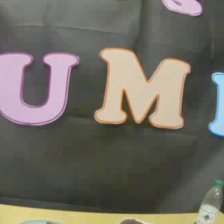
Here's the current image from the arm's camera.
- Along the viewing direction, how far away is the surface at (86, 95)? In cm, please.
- 77.0 centimeters from the camera.
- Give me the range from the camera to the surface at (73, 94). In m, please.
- 0.761 meters from the camera.
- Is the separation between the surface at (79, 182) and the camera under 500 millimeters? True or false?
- False
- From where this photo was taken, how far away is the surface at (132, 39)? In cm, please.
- It's roughly 80.2 centimeters from the lens.
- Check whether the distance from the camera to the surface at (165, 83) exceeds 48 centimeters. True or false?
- True
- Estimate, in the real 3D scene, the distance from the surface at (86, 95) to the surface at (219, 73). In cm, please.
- Just about 57.2 centimeters.
